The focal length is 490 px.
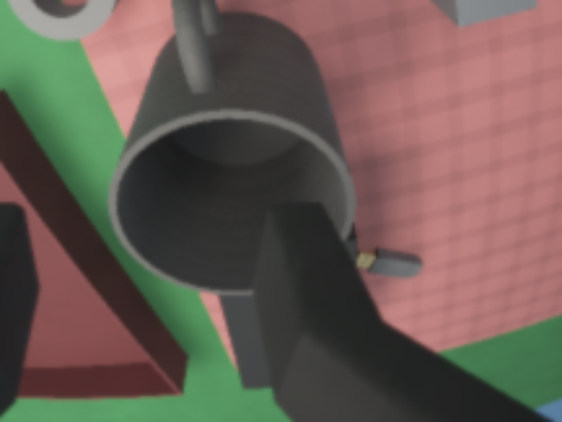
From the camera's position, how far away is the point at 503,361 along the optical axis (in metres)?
0.47

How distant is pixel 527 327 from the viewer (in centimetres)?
42.9

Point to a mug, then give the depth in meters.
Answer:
(224, 166), 0.273 meters

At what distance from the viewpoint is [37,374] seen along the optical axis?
17.08 inches

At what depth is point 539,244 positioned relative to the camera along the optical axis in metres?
0.35

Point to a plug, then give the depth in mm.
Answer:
[389,262], 331 mm

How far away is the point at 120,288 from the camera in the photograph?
1.074 ft
